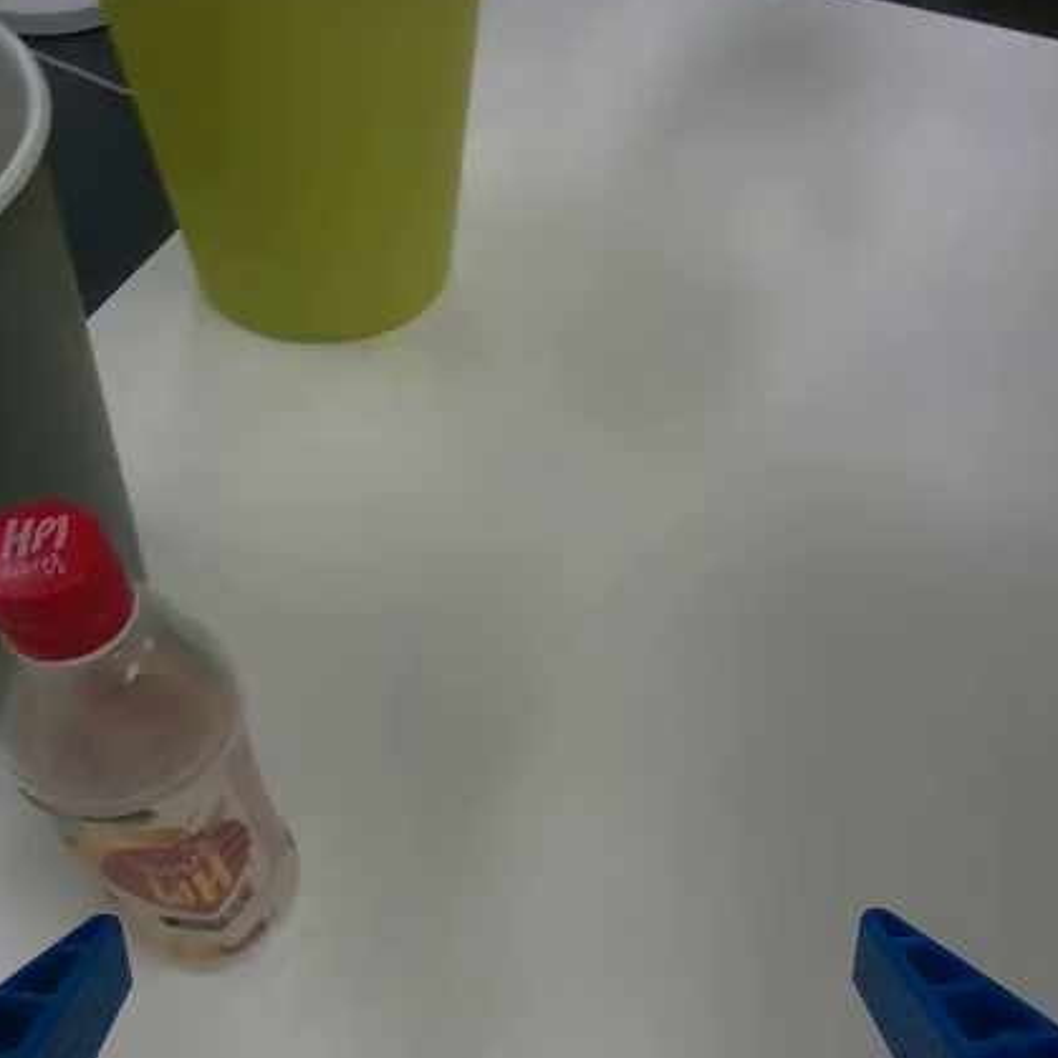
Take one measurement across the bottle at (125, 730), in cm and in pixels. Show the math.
True span ~ 6.2 cm
Edge pixels: (35, 806), (219, 653)
Span in pixels = sqrt((219 - 35)**2 + (806 - 653)**2) = 239 px
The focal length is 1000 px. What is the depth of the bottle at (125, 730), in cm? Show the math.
Depth = focal length * true span / span in pixels = 1000 * 6.2 / 239 = 25.9 cm
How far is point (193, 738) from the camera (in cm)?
26.2
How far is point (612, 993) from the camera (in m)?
0.38
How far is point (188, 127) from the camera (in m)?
0.47
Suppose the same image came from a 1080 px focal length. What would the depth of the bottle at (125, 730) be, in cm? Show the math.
Depth = focal length * true span / span in pixels = 1080 * 6.2 / 239 = 28.0 cm
